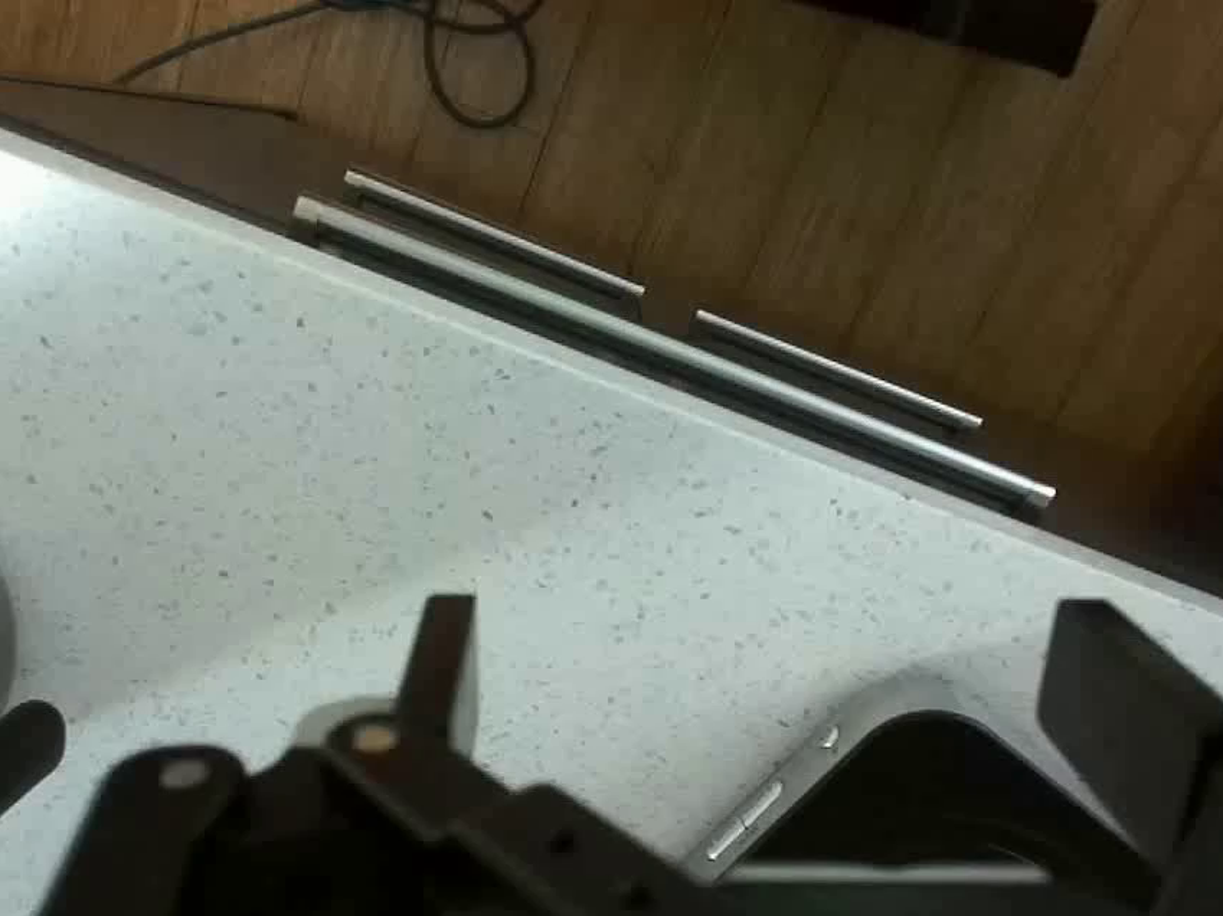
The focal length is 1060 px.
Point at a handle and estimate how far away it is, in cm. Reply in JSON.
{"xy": [323, 218], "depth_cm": 41.3}
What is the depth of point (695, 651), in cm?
38.8
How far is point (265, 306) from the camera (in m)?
0.354
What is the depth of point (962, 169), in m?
1.197
